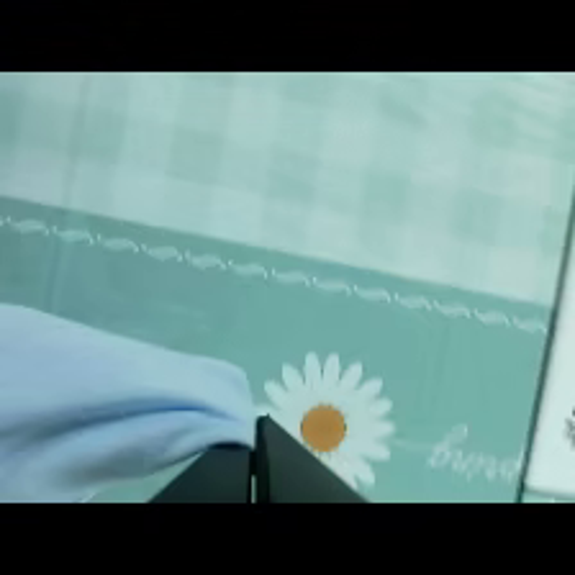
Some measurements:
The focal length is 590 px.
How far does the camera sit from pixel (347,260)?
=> approximately 49.4 centimetres
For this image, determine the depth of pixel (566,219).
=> approximately 51.3 centimetres
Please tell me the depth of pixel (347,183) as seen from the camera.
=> approximately 49.0 centimetres
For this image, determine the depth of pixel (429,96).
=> approximately 49.2 centimetres
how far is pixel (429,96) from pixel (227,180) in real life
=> approximately 18.5 centimetres
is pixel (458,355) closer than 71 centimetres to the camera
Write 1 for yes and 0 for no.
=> 1
